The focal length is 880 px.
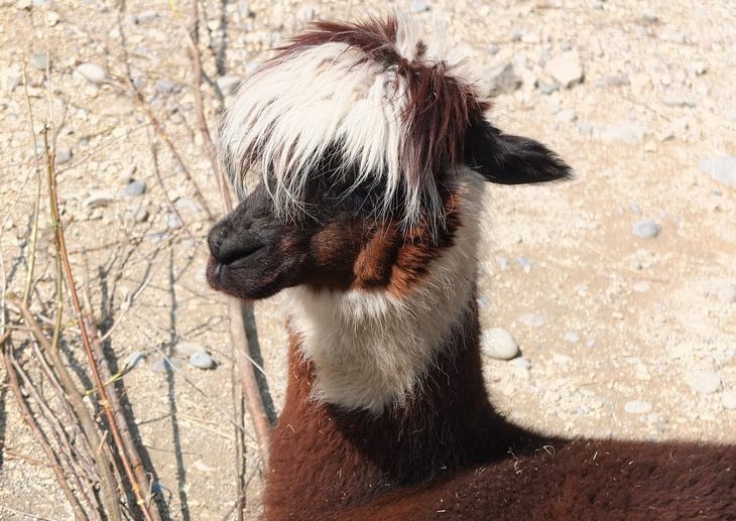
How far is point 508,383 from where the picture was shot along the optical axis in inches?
203

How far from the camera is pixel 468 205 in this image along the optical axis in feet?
9.98

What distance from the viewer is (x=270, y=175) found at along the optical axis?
292 cm

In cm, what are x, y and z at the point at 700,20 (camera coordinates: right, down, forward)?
(298, -215, 784)

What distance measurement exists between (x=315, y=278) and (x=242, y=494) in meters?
1.69

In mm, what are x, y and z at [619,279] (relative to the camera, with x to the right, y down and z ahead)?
(1660, 126, 5777)

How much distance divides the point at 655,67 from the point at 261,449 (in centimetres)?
486

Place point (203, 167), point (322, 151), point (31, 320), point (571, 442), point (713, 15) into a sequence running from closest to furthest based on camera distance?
point (322, 151), point (571, 442), point (31, 320), point (203, 167), point (713, 15)

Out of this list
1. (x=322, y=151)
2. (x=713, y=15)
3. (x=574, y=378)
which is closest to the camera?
(x=322, y=151)

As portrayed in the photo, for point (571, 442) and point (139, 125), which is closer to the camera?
point (571, 442)

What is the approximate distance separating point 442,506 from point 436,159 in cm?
122

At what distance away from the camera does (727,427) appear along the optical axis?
4949 mm

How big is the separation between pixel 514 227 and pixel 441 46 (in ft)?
9.86

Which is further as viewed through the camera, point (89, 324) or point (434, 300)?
point (89, 324)

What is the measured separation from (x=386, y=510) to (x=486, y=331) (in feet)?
7.36

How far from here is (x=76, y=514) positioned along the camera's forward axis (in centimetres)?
412

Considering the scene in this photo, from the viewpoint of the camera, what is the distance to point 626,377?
5.22m

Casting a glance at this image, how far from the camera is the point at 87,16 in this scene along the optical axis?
274 inches

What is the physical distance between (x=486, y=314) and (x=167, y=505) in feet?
7.05

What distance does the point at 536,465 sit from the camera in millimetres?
3164

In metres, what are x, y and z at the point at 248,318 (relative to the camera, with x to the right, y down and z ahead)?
(-0.73, 0.36, 5.35)

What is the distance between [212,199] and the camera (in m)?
5.97

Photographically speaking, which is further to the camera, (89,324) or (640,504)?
(89,324)
